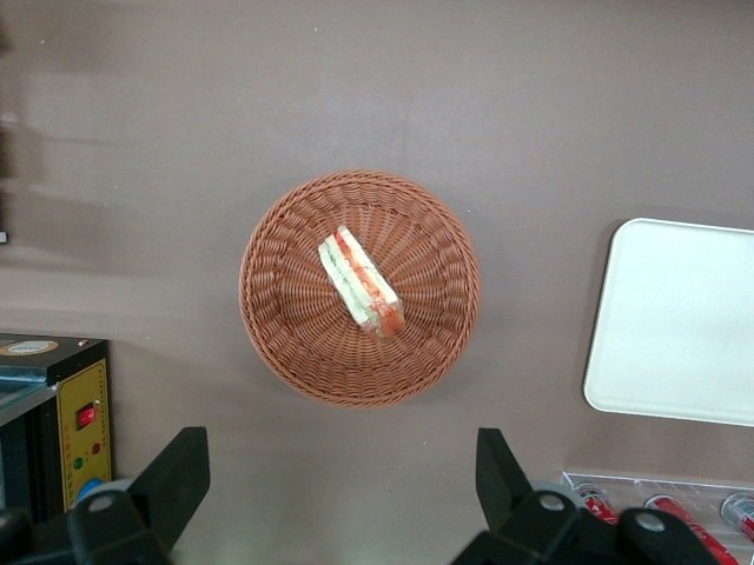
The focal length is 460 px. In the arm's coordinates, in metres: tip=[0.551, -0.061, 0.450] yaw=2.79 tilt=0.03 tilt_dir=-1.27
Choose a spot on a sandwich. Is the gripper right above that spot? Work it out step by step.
Sandwich: pixel (361, 285)
Going straight down, the gripper lands at: (373, 294)
Offset right in the picture ≈ -0.015 m
Offset up in the picture ≈ 0.008 m
Picture right, in the arm's axes = (cos(yaw), sin(yaw)) = (cos(2.79), sin(2.79)) = (-0.939, 0.344)
Picture up, in the arm's axes = (-sin(yaw), cos(yaw)) = (-0.344, -0.939)
Move = offset right * picture right + offset up * picture up = -0.015 * (-0.939, 0.344) + 0.008 * (-0.344, -0.939) = (0.011, -0.013) m
Goal = tip + move = (0.551, -0.061) + (0.011, -0.013) = (0.562, -0.074) m
Distance to move = sqrt(0.011^2 + (-0.013)^2) = 0.017 m
Lined up (within 0.02 m)? 0.017 < 0.02, so yes
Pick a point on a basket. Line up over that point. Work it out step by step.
Basket: pixel (272, 336)
Going straight down, the gripper lands at: (373, 294)
Offset right in the picture ≈ -0.132 m
Offset up in the picture ≈ -0.066 m
Picture right, in the arm's axes = (cos(yaw), sin(yaw)) = (cos(2.79), sin(2.79)) = (-0.939, 0.344)
Picture up, in the arm's axes = (-sin(yaw), cos(yaw)) = (-0.344, -0.939)
Move = offset right * picture right + offset up * picture up = -0.132 * (-0.939, 0.344) + (-0.066) * (-0.344, -0.939) = (0.147, 0.017) m
Goal = tip + move = (0.551, -0.061) + (0.147, 0.017) = (0.698, -0.044) m
Distance to move = sqrt(0.147^2 + 0.017^2) = 0.148 m
Lined up to begin with (within 0.02 m)? 0.148 >= 0.02, so no
